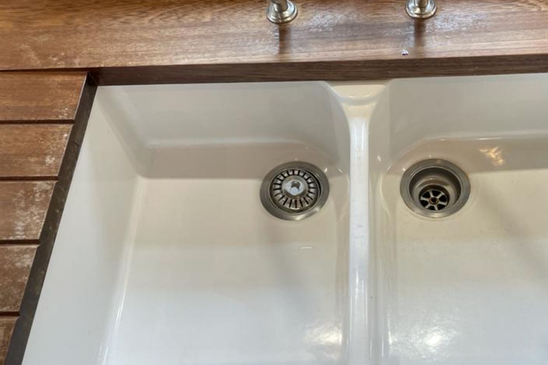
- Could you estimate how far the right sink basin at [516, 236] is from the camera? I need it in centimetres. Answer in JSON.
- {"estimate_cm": 96.1}
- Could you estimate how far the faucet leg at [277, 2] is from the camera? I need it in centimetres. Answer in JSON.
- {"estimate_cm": 85.9}
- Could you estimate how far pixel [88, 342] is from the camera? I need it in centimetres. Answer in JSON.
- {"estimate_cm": 86.5}
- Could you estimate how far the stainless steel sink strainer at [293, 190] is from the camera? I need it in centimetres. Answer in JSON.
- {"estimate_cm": 99.8}
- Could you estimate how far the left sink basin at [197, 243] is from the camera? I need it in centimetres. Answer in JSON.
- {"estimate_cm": 96.6}
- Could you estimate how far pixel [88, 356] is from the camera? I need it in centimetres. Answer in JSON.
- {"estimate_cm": 86.5}
